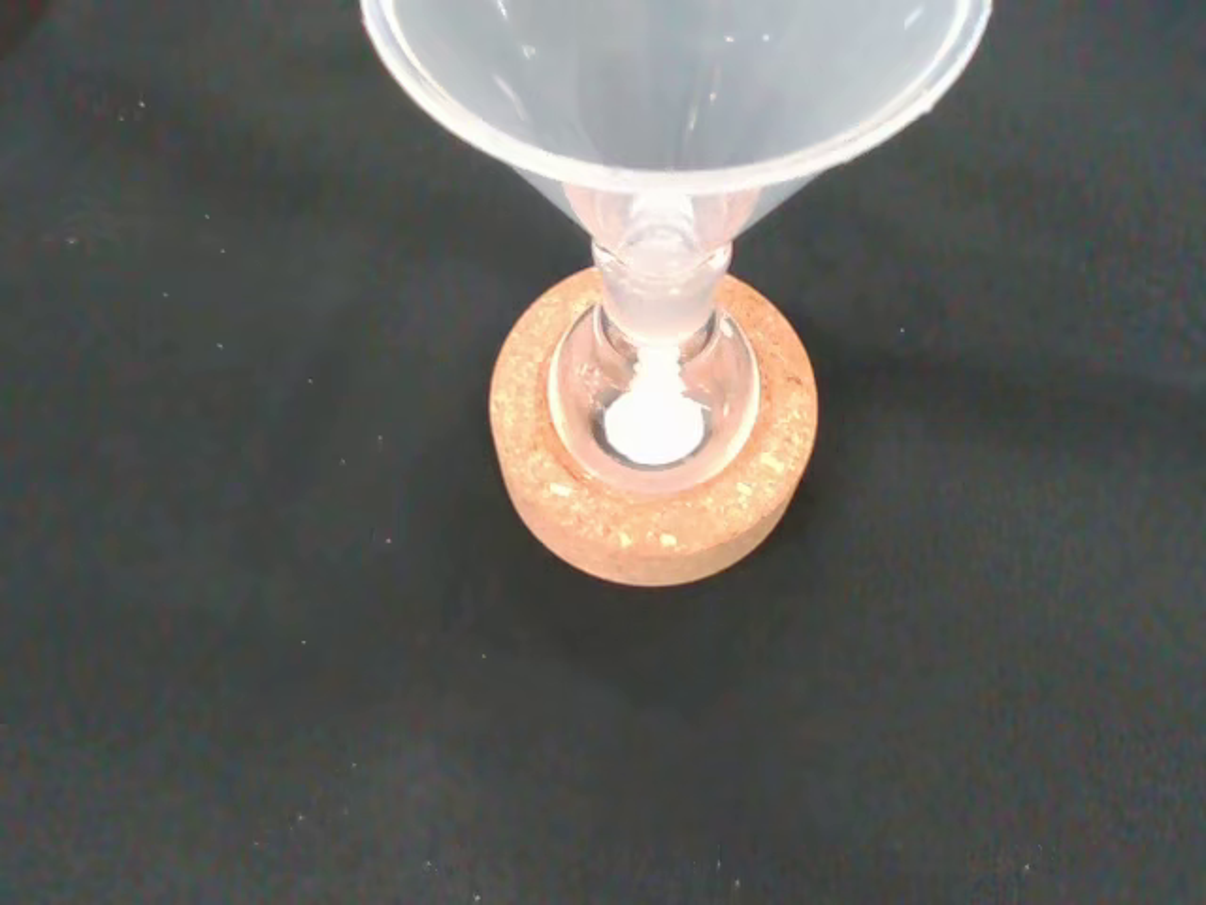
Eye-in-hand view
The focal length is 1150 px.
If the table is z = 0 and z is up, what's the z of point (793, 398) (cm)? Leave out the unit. 2.7
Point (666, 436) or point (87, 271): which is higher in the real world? point (666, 436)
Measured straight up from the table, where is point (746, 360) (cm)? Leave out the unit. 3.5
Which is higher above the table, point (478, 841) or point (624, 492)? point (624, 492)
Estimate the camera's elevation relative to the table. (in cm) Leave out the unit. 28.0
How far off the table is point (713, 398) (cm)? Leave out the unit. 3.5
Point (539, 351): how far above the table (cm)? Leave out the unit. 2.9
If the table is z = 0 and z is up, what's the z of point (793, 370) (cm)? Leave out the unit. 2.7
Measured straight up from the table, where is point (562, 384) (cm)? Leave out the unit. 3.4
